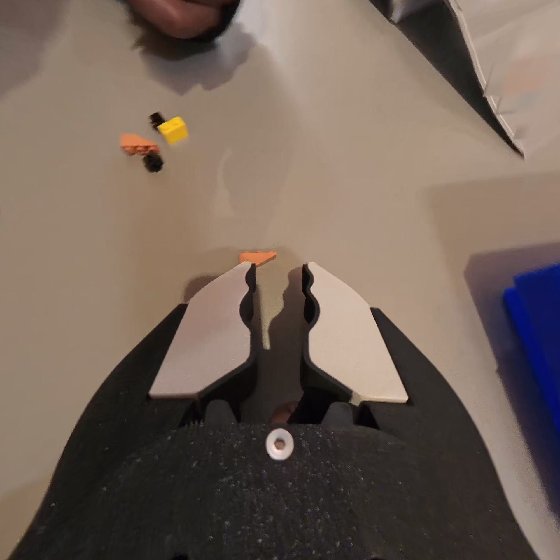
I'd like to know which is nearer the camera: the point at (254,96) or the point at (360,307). For the point at (254,96) versus the point at (360,307), closer to the camera is the point at (360,307).
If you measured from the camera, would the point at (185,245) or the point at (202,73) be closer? Depth-wise, of the point at (185,245) and the point at (202,73), the nearer is the point at (185,245).
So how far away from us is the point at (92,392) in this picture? The depth of the point at (92,392) is 13.4 centimeters.
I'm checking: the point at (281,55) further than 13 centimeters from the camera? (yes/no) Yes.
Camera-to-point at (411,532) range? Along the camera's viewing axis, the point at (411,532) is 3.9 centimeters out.
